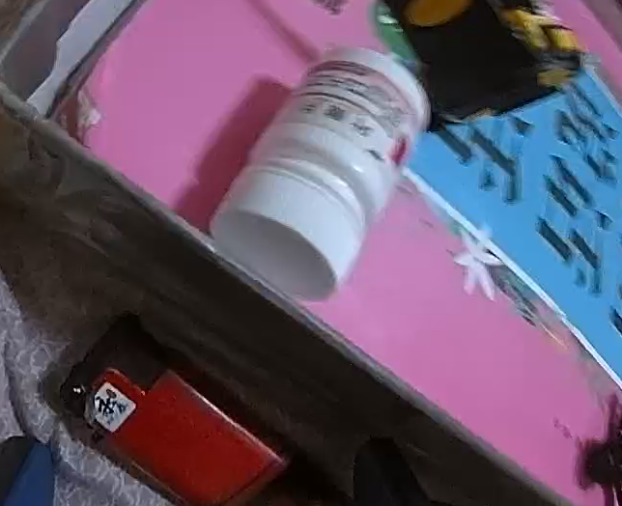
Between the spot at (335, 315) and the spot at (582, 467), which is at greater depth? The spot at (582, 467).
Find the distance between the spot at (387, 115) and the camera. Approximately 10.9 cm.
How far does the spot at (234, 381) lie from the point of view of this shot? Approximately 11.8 cm.
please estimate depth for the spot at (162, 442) Approximately 10.8 cm.
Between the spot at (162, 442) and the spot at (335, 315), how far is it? Approximately 4.5 cm.
